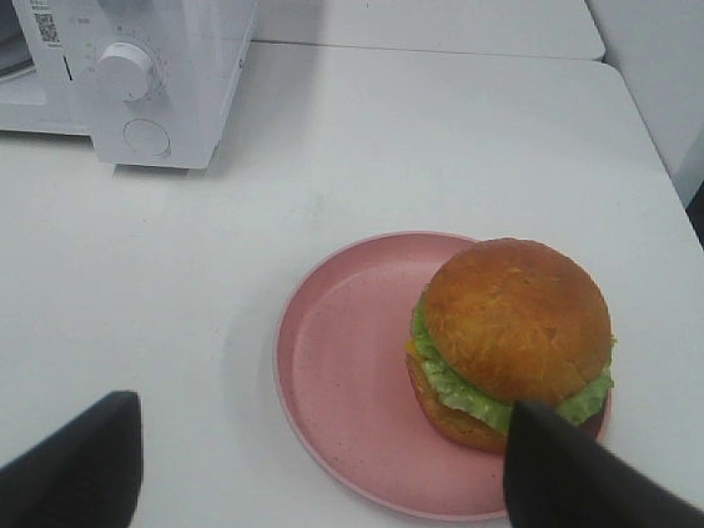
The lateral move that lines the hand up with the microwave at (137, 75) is 126 millimetres to the left.
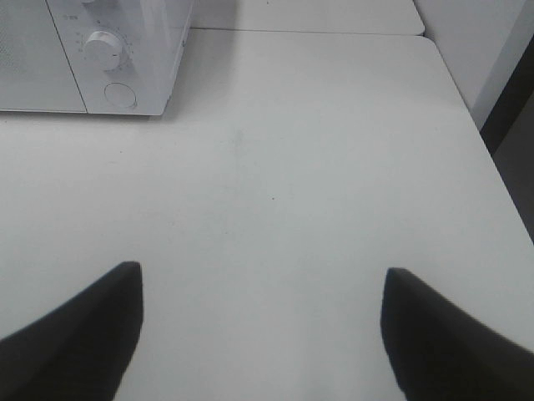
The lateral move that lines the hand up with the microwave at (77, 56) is 193 millimetres to the left.
